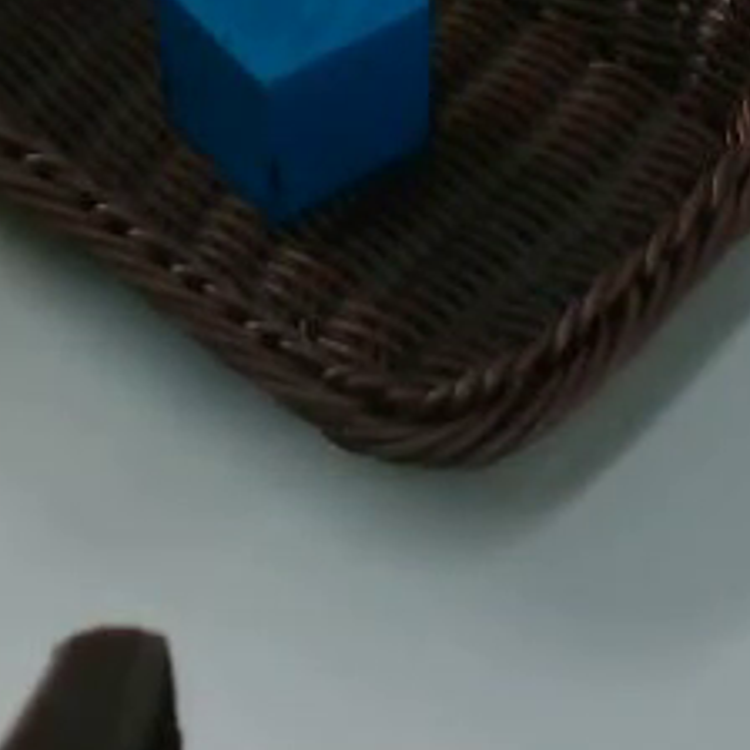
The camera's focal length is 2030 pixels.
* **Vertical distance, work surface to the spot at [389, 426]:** 5.7 cm
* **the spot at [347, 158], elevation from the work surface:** 2.5 cm
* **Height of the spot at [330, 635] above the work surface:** 0.0 cm
